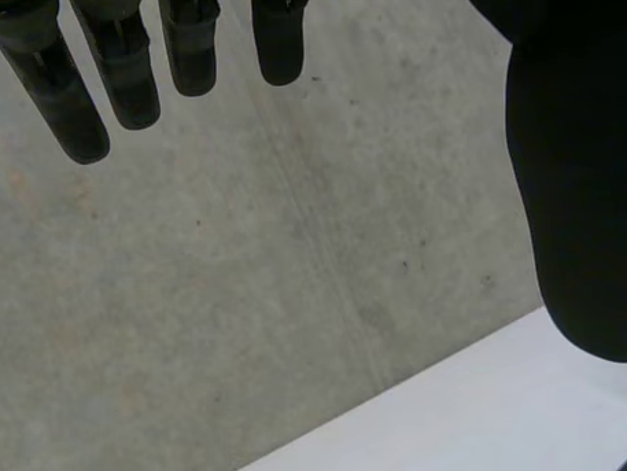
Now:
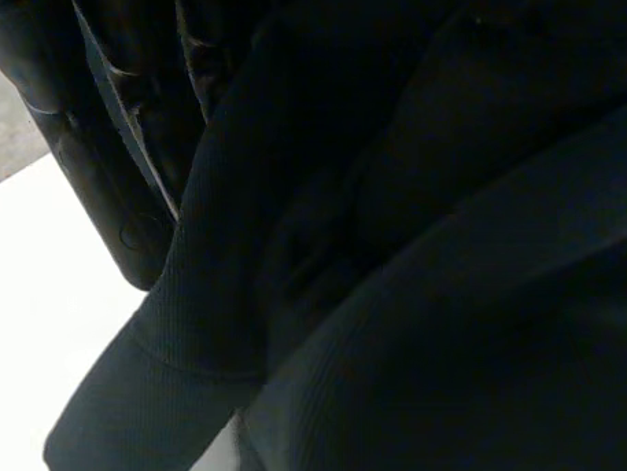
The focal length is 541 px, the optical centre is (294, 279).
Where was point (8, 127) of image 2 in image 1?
[243, 432]
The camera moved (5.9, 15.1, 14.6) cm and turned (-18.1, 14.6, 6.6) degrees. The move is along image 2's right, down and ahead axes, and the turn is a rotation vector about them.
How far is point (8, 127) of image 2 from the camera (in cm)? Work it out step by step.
Same point in image 1: (243, 432)
Lens distortion: small
Without the rotation = (243, 432) rotated by (18.1, -14.6, -6.6) degrees = (110, 273)
Shift in y = 273 - 127 = 146 px
Pixels from centre = 273 - 279 = -6 px
Depth = (focal length * move down - pixels from centre * move ahead) / shift = (541 * 15.1 - (-6) * 14.6) / 146 = (8169.1 - (-87.6)) / 146 = 8256.7 / 146 = 56.6 cm
